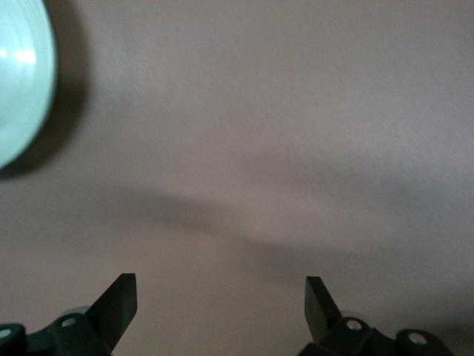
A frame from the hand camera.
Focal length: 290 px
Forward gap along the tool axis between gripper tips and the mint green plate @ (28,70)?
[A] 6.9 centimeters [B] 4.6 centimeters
[A] 6.9 centimeters
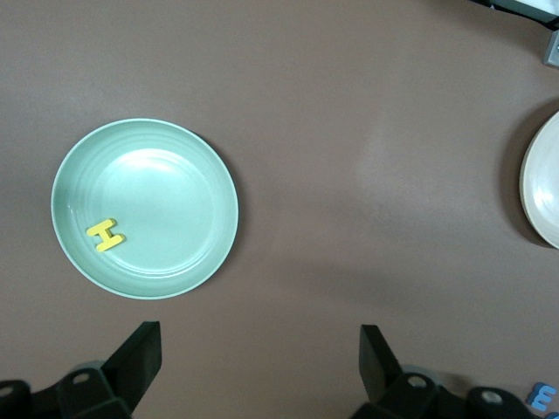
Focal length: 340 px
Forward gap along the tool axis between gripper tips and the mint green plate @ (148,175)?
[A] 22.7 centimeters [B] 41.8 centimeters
[A] 22.7 centimeters
